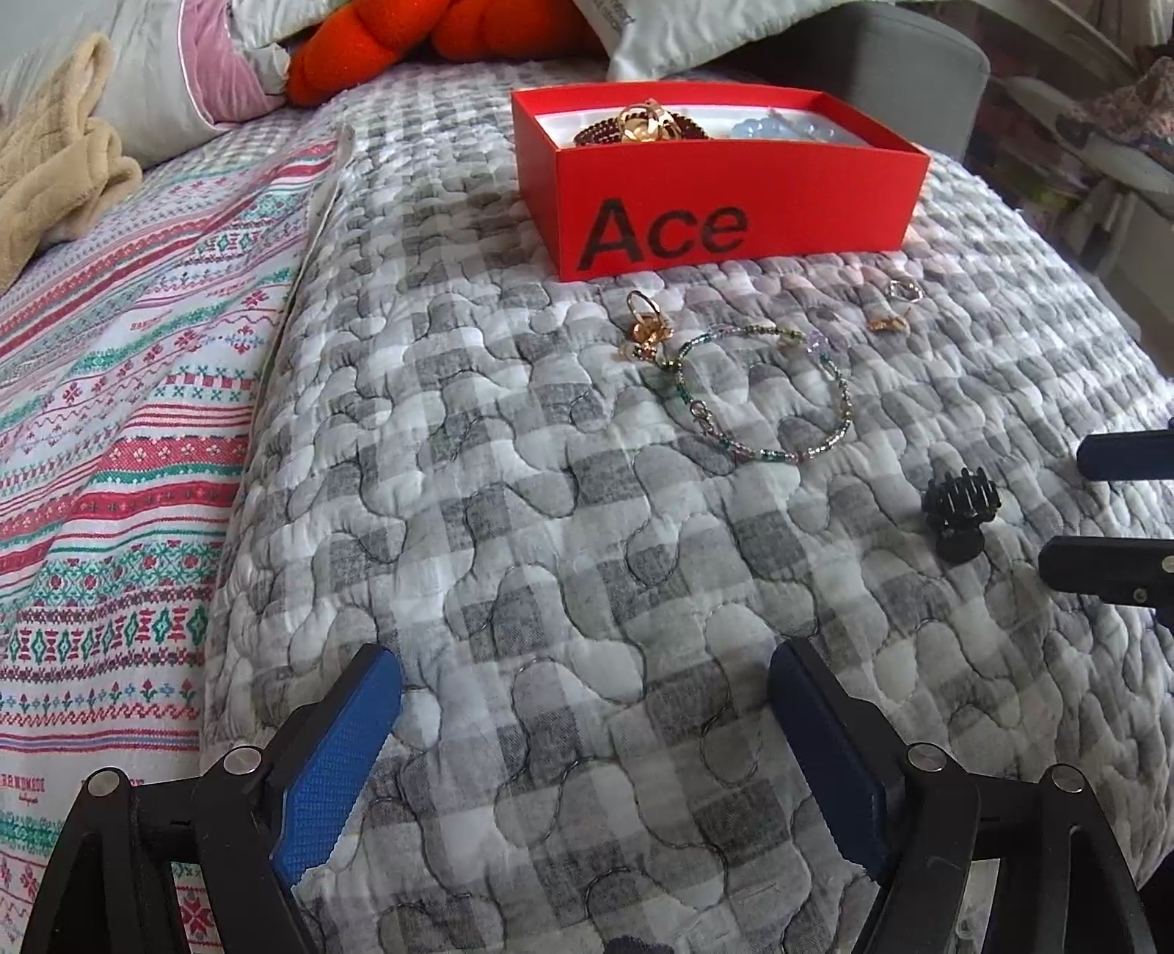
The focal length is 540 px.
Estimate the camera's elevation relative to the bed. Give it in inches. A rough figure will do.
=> 5 inches
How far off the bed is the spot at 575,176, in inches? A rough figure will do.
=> 2 inches
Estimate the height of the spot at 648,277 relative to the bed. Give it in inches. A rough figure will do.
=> 0 inches
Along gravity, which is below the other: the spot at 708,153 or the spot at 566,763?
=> the spot at 566,763
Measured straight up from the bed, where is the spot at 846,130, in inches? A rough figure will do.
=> 2 inches
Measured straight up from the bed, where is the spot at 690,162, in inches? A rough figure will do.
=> 2 inches
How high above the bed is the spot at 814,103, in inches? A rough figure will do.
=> 2 inches
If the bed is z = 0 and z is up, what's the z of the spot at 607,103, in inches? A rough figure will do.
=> 2 inches
